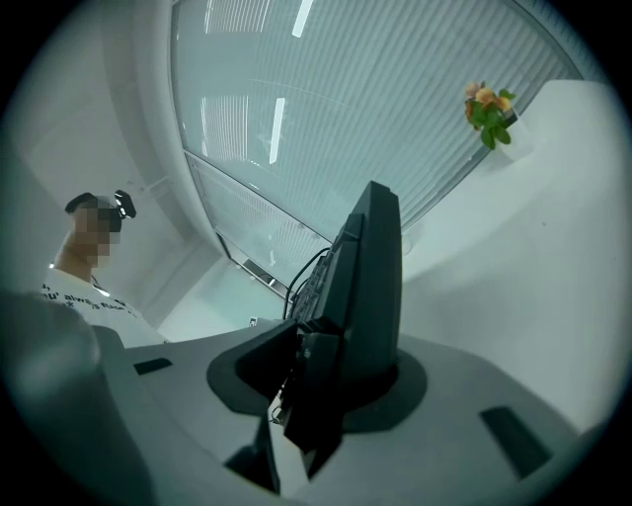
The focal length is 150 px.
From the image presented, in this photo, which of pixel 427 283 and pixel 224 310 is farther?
pixel 224 310

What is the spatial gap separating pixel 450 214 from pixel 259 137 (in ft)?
2.356

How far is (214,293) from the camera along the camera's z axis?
2.131m

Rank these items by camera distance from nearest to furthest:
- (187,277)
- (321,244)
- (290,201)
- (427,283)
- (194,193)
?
1. (427,283)
2. (290,201)
3. (321,244)
4. (194,193)
5. (187,277)

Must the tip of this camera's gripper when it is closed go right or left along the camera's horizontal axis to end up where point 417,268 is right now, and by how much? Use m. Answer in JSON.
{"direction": "right", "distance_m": 0.240}

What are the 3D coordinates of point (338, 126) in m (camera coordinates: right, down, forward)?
(0.067, -0.382, 0.377)

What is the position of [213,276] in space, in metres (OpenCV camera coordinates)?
(-1.741, 0.416, 2.230)

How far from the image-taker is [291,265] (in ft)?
3.965

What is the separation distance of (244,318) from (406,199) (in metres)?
2.494

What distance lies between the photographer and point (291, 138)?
46.7cm

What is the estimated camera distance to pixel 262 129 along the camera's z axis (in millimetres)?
480

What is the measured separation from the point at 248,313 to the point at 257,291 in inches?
15.24

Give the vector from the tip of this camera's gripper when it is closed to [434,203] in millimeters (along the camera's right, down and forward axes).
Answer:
(357, -196, 255)

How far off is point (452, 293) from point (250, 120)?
821mm

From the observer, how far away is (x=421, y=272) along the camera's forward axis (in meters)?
0.287

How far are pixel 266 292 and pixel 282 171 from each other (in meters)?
2.098

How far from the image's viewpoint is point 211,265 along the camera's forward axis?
2.287m

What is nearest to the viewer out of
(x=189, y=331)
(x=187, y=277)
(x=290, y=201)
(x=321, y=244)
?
(x=290, y=201)

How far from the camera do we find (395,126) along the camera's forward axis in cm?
30.8

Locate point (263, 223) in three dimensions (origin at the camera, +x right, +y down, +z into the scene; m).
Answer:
(-0.366, -0.191, 0.984)

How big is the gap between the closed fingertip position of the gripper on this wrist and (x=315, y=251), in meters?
0.789

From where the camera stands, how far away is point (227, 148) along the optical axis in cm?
63.1

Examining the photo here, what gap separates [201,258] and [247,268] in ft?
3.028

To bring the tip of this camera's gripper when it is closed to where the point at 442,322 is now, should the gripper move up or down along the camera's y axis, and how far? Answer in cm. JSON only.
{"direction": "down", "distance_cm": 5.5}

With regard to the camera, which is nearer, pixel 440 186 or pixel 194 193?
pixel 440 186

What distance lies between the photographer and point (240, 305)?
2.143m

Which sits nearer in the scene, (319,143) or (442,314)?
(442,314)
